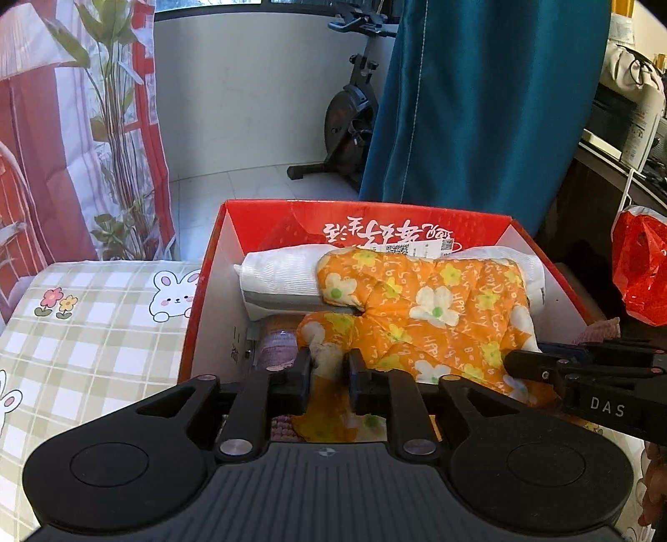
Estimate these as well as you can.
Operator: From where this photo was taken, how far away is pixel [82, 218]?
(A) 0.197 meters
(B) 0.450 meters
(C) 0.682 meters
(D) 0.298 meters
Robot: (B)
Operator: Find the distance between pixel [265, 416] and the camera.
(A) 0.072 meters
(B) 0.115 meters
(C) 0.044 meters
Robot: (A)
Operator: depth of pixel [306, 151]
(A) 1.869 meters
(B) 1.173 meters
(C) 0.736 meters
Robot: (A)
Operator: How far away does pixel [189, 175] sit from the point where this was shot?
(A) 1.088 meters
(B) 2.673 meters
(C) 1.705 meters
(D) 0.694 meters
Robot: (C)
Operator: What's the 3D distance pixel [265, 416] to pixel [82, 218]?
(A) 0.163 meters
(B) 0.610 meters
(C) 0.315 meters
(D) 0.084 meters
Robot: (B)
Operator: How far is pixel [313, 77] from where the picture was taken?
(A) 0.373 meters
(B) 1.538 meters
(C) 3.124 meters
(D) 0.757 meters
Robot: (B)
